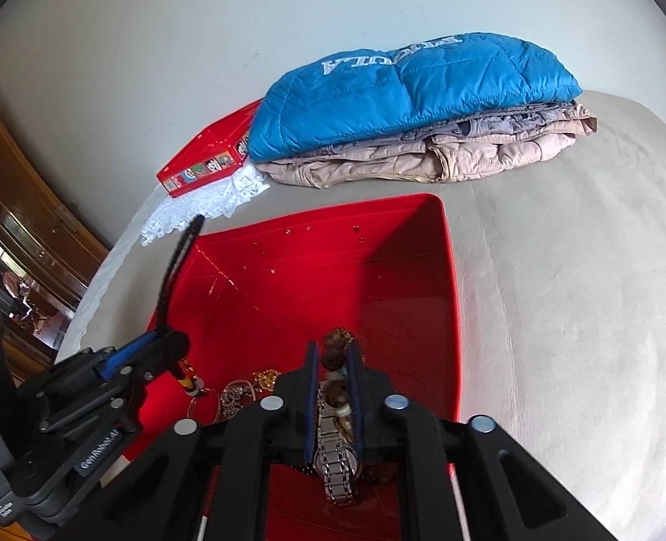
### The point at (x=120, y=415) vs the point at (x=426, y=180): is the first one nearer the camera? True or false?
true

### Give me the depth of the point at (x=344, y=274). Measure in inches. Just the number.
10.2

### Find the distance between the point at (x=278, y=503) and the camera. Measure in inches. Just the number.
5.9

